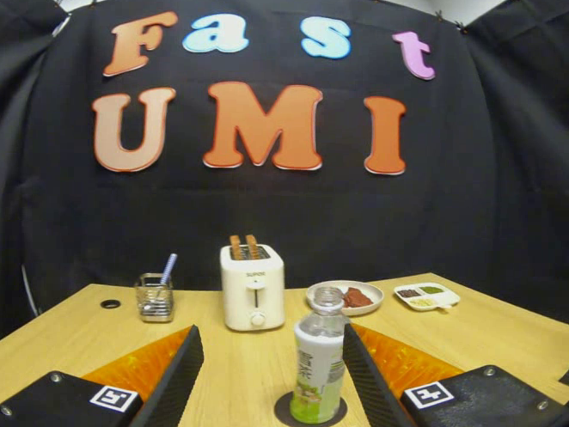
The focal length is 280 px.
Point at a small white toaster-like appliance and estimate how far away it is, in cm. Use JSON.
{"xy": [253, 277], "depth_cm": 48.8}
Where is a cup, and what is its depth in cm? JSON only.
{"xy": [153, 289], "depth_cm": 53.7}
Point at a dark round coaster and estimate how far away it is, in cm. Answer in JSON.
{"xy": [284, 414], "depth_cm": 26.1}
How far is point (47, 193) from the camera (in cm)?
72.1
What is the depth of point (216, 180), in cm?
80.8
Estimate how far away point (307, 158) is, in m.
0.84
